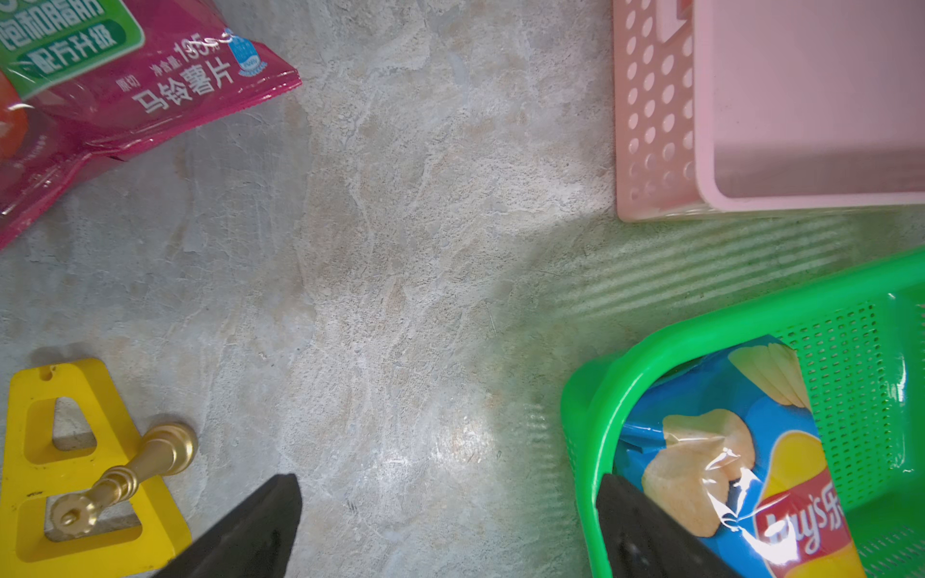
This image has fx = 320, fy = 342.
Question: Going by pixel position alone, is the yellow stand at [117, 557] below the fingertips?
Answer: yes

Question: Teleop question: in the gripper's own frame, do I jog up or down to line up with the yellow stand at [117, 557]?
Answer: down

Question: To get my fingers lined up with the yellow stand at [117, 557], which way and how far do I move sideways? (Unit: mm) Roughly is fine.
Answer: left: 198

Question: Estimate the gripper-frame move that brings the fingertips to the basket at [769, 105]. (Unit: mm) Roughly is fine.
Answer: right: 241; up: 101; forward: 219

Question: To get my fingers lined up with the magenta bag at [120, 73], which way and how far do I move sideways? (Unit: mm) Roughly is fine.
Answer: left: 147

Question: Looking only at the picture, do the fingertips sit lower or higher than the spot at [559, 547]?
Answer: higher

